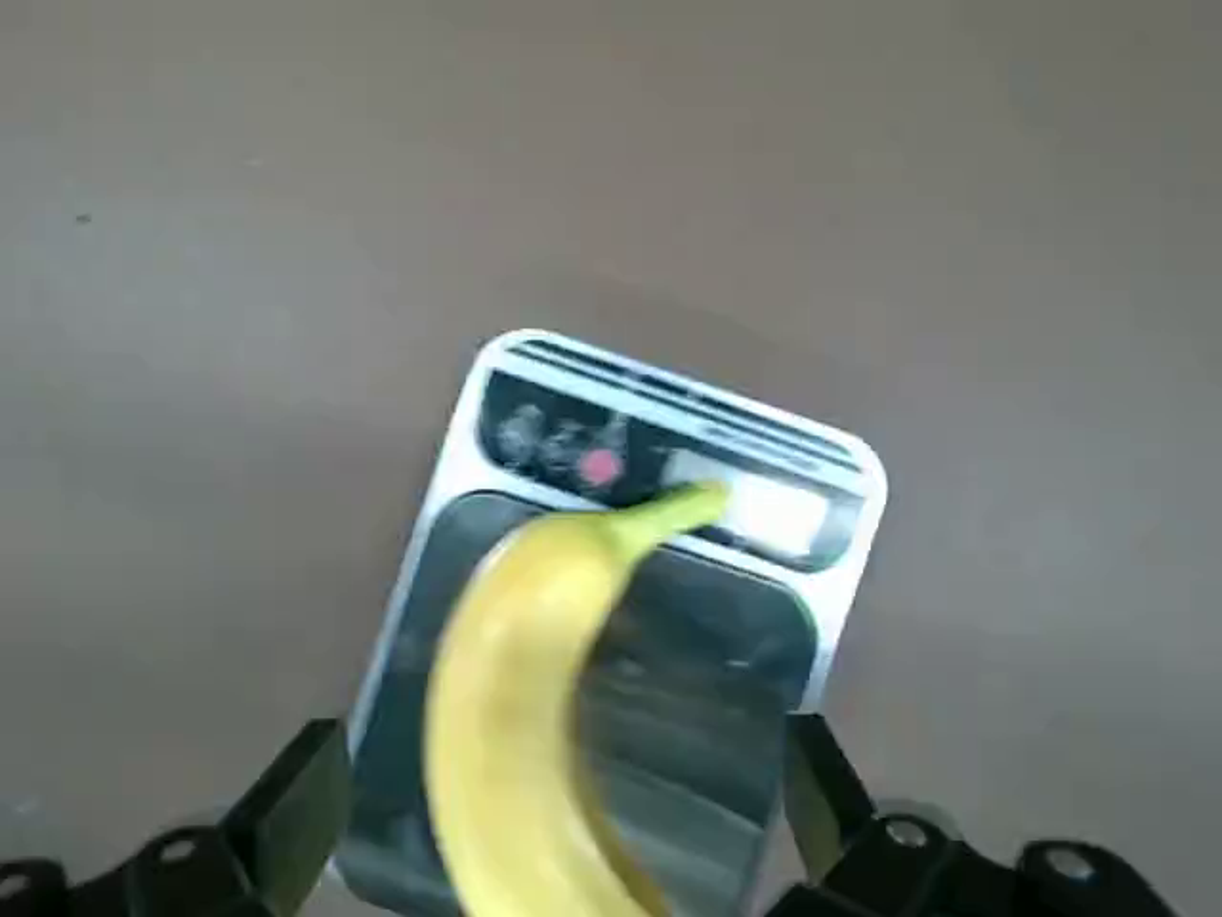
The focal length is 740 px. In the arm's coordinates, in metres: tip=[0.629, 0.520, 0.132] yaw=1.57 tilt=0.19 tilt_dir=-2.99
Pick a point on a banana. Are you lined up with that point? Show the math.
Banana: at (527, 845)
Spot straight below the gripper: (598, 641)
Offset right in the picture ≈ -0.017 m
Offset up in the picture ≈ -0.047 m
Picture right, in the arm's axes = (cos(yaw), sin(yaw)) = (cos(1.57), sin(1.57)) = (0.001, 1.000)
Picture up, in the arm's axes = (-sin(yaw), cos(yaw)) = (-1.000, 0.001)
Move = offset right × picture right + offset up × picture up = -0.017 × (0.001, 1.000) + (-0.047) × (-1.000, 0.001) = (0.047, -0.017) m
Target = tip + move = (0.629, 0.520) + (0.047, -0.017) = (0.676, 0.503) m
Distance to move = √(0.047² + (-0.017)²) = 0.050 m
Lined up (within 0.02 m)? 0.050 ≥ 0.02, so no
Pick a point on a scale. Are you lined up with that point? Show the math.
Scale: at (718, 640)
Spot straight below the gripper: (598, 641)
Offset right in the picture ≈ 0.041 m
Offset up in the picture ≈ 0.000 m
Picture right, in the arm's axes = (cos(yaw), sin(yaw)) = (cos(1.57), sin(1.57)) = (0.001, 1.000)
Picture up, in the arm's axes = (-sin(yaw), cos(yaw)) = (-1.000, 0.001)
Move = offset right × picture right + offset up × picture up = 0.041 × (0.001, 1.000) + 0.000 × (-1.000, 0.001) = (0.000, 0.041) m
Target = tip + move = (0.629, 0.520) + (0.000, 0.041) = (0.629, 0.561) m
Distance to move = √(0.000² + 0.041²) = 0.041 m
Lined up (within 0.02 m)? 0.041 ≥ 0.02, so no
